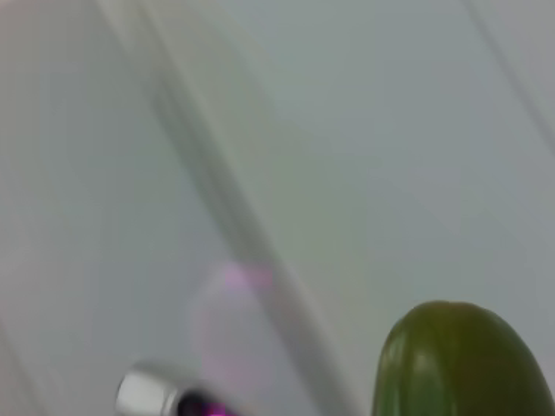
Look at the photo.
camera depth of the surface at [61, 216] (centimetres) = 118
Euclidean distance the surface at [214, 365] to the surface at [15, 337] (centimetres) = 26
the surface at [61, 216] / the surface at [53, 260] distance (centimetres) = 6
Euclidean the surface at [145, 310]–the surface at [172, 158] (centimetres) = 21
